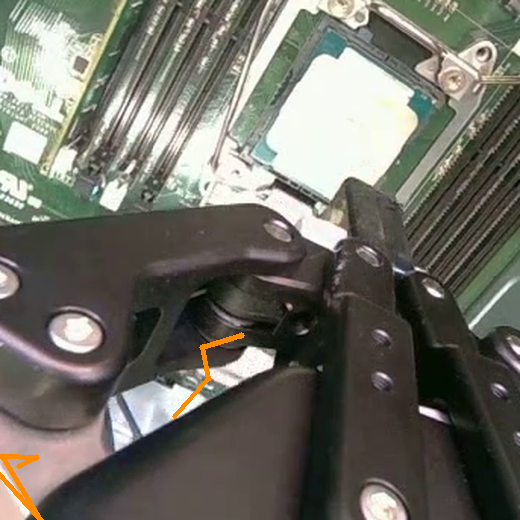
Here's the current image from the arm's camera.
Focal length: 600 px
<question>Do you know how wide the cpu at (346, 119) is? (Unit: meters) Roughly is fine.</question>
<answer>Close to 0.05 m.</answer>
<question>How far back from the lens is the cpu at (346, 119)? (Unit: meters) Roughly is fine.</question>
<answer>0.21 m.</answer>
